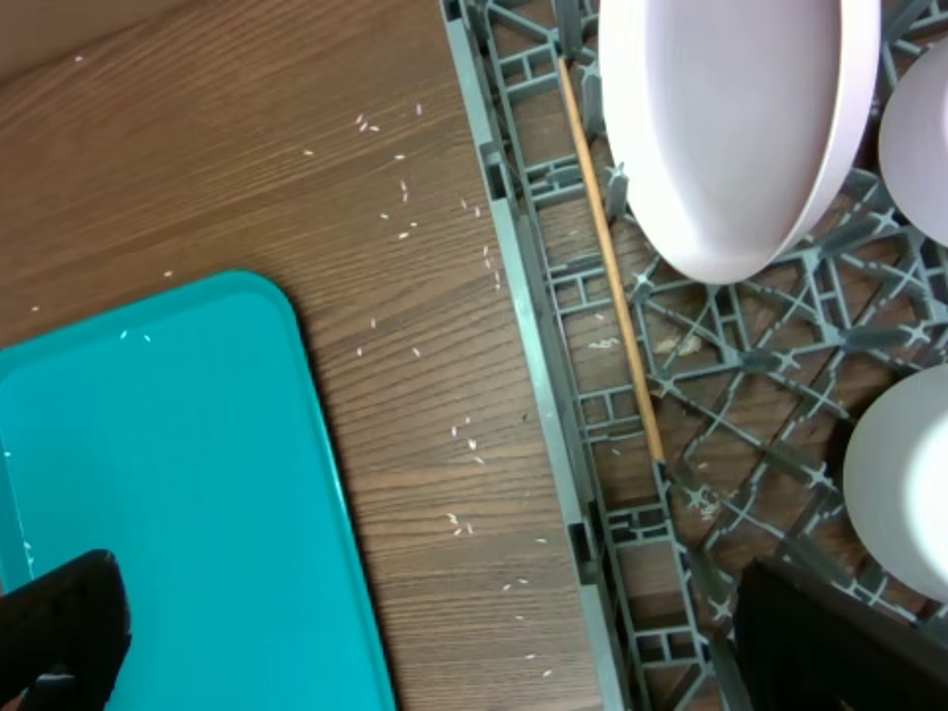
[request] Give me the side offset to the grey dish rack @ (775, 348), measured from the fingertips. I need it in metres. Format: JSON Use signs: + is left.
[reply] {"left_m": -0.195}
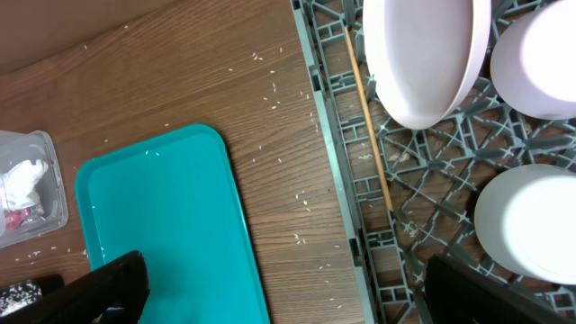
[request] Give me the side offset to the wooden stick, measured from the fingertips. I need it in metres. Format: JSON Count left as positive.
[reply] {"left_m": -0.079}
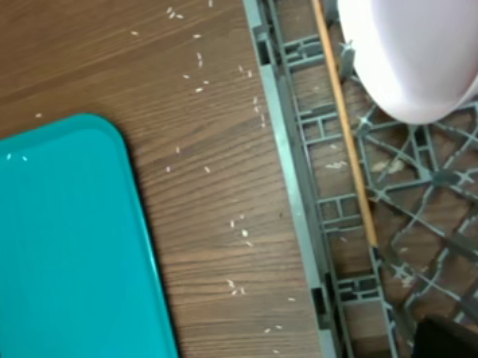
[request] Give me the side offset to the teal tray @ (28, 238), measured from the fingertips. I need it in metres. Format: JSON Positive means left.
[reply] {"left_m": 0.197}
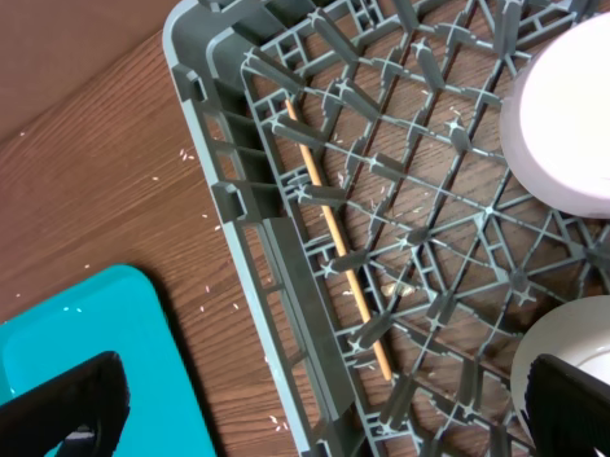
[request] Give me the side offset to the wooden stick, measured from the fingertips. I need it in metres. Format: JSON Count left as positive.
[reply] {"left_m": -0.018}
